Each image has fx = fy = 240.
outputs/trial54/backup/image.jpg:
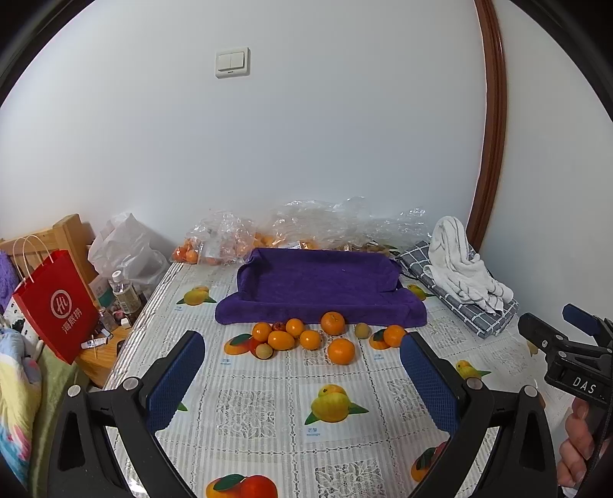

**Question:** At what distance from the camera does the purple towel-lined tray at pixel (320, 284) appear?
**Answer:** Depth: 51.6 cm.

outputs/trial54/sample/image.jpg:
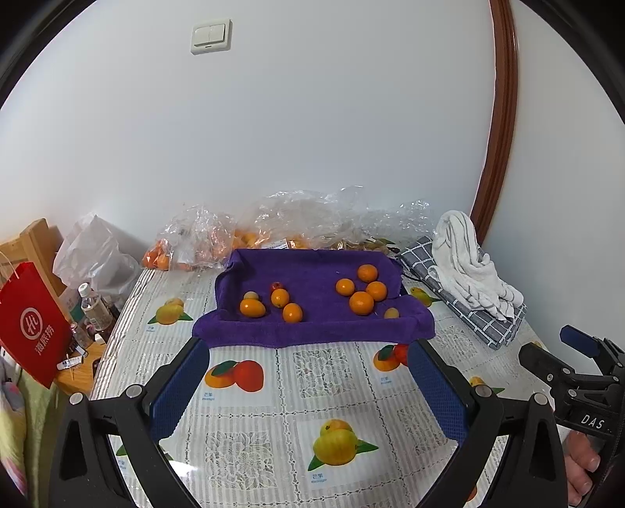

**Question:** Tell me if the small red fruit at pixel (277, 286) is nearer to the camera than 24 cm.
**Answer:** No.

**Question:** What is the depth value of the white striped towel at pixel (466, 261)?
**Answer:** 42.5 cm, roughly.

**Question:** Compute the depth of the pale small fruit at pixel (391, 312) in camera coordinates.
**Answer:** Roughly 39.0 cm from the viewpoint.

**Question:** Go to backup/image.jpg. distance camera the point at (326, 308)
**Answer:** Close to 40.5 cm.

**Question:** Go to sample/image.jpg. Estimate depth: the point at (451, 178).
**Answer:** The camera is 57.9 cm from the point at (451, 178).

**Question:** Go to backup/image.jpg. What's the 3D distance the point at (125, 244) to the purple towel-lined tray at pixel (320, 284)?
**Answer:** It comes to 52.3 cm.

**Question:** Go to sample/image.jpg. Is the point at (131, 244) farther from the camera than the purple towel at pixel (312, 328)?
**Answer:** Yes.

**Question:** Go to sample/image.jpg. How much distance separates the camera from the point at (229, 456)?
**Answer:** Somewhere near 20.4 cm.

